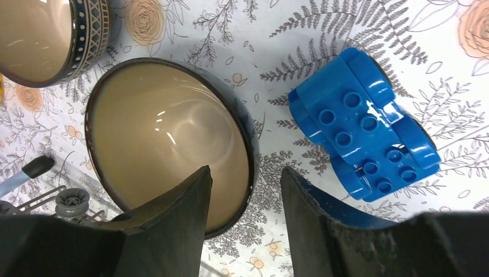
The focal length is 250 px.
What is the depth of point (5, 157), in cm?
33.1
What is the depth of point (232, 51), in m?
0.188
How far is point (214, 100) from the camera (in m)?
0.192
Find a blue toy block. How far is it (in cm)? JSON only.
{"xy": [350, 118], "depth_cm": 14.1}
